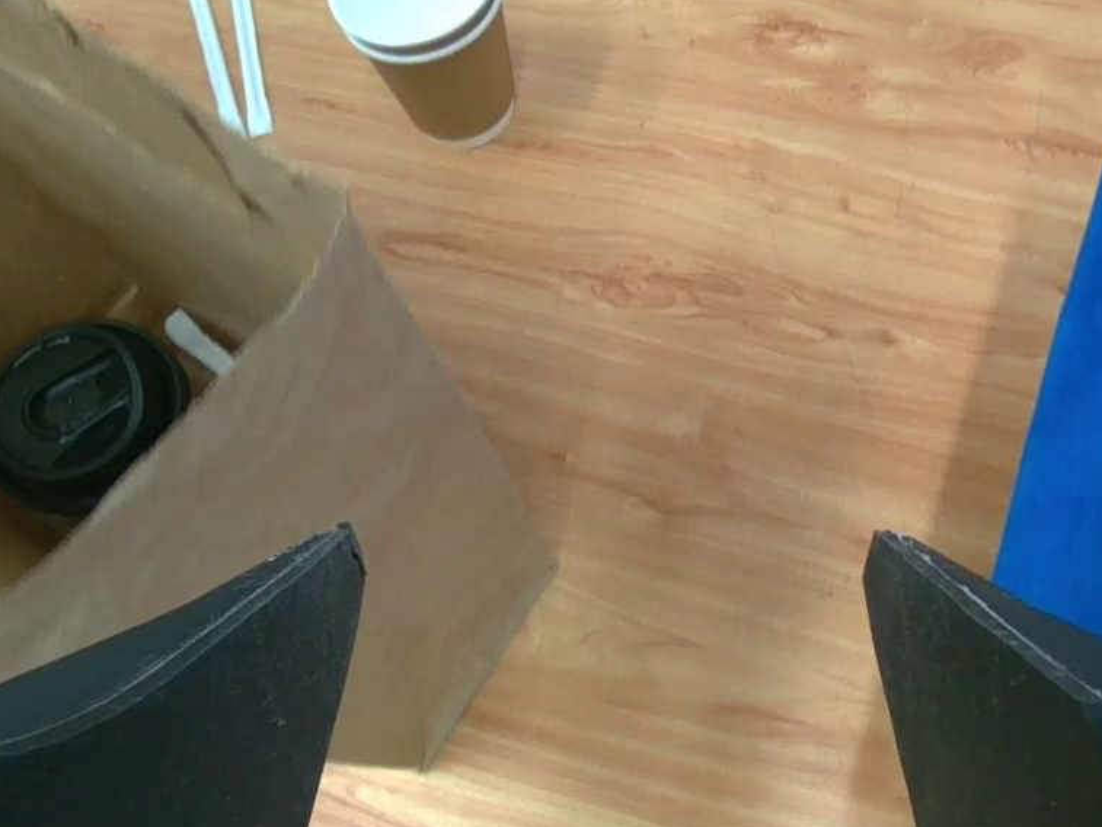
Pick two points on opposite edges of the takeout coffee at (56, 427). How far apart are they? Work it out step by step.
Physical span ~ 8.7 cm
Endpoints: (0, 487), (146, 332)
Apparent span = sqrt((146 - 0)**2 + (487 - 332)**2) = 213 px
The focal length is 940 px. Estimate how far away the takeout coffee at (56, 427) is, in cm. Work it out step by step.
Depth = focal length * physical span / apparent span = 940 * 8.7 / 213 = 38.4 cm
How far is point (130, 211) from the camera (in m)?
0.328
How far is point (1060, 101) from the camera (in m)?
0.527
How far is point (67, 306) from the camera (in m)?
0.453
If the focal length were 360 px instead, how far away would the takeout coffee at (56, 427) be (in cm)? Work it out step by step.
Depth = focal length * physical span / apparent span = 360 * 8.7 / 213 = 14.7 cm
